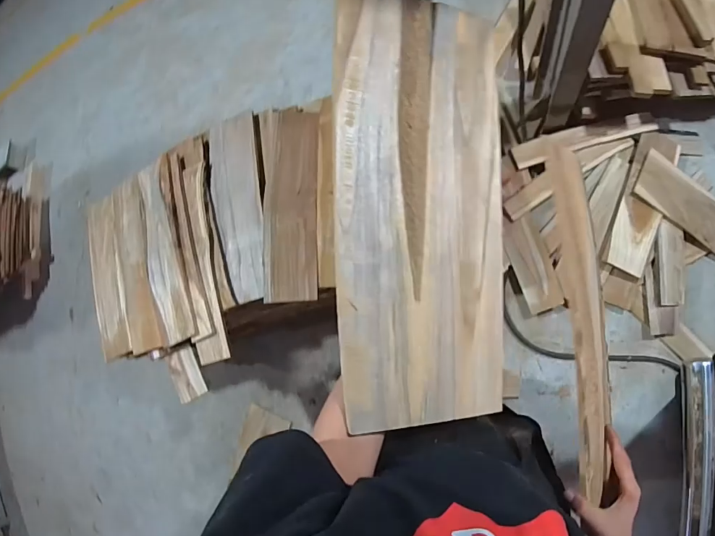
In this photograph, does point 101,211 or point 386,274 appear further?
point 101,211

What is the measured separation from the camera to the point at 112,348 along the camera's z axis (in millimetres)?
1170

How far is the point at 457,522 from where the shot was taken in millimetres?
284

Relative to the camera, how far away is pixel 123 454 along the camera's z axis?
5.271 feet

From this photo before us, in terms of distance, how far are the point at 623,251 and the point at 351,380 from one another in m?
1.118

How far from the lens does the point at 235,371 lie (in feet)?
5.126

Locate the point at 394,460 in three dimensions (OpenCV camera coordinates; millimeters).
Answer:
(34, 196, 424)

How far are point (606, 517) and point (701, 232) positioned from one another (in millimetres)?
1182

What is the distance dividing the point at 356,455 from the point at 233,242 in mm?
769

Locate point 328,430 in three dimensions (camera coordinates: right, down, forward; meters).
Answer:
(-0.031, 0.153, 0.406)

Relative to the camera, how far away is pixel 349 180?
428mm

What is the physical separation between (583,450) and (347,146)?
1.380 feet

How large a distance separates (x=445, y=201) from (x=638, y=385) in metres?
1.164

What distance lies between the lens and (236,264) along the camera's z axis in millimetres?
1061

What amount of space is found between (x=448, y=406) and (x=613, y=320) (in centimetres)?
106.5

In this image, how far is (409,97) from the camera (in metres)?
0.472

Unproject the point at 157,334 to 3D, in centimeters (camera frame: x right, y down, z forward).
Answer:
(-51.5, 15.4, 104.4)

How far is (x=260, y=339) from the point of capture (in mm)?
1580

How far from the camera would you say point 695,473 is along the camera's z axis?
1.391ft
